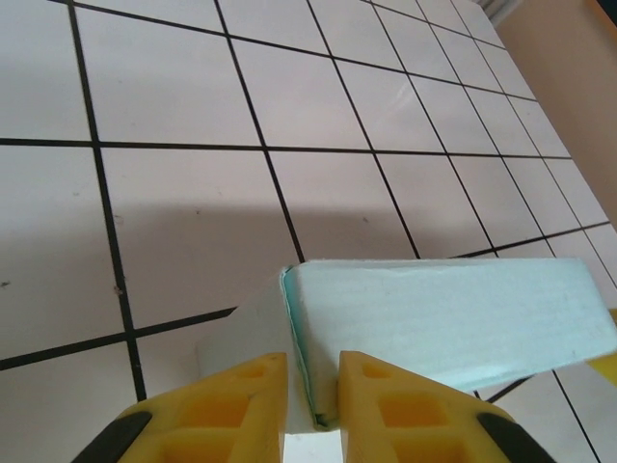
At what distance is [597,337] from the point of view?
14.9 centimetres

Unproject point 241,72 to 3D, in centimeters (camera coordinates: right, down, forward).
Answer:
(-4.7, -11.5, 27.2)

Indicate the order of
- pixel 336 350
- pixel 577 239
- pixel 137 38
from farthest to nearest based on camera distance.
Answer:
pixel 577 239 → pixel 137 38 → pixel 336 350

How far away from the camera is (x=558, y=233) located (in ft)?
1.361

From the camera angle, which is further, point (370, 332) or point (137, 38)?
point (137, 38)

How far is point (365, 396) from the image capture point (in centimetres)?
7.0

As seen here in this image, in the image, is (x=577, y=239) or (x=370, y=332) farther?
(x=577, y=239)

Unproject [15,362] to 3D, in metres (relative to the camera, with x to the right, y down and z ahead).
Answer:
(-0.111, 0.049, 0.144)

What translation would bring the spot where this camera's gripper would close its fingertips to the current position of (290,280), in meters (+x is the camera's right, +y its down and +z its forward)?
(-0.006, -0.022, 0.009)

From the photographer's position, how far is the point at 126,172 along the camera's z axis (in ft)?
0.649

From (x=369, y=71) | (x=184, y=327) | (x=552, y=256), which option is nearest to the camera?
(x=184, y=327)

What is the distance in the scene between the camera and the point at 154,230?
192 mm

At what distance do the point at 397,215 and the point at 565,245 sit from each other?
0.803ft

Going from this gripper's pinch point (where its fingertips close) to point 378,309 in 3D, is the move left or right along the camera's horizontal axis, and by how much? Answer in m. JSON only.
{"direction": "right", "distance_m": 0.019}

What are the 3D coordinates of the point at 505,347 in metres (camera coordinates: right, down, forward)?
(0.066, 0.038, 0.125)

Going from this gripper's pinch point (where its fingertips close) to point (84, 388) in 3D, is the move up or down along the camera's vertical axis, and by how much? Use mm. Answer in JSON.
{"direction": "down", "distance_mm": 28}

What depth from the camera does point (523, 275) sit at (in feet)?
0.485

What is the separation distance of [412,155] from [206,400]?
303mm

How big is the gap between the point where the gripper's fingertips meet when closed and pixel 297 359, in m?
0.005

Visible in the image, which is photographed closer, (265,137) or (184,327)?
(184,327)

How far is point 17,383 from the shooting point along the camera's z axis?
14.2 cm

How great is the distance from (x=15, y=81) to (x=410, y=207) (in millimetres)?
261

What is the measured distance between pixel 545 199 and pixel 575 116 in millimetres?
243

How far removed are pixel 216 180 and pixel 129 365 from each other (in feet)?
0.357

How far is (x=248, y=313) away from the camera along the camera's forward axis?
12.4 cm

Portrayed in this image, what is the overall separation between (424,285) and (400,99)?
290 millimetres

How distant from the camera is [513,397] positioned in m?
0.270
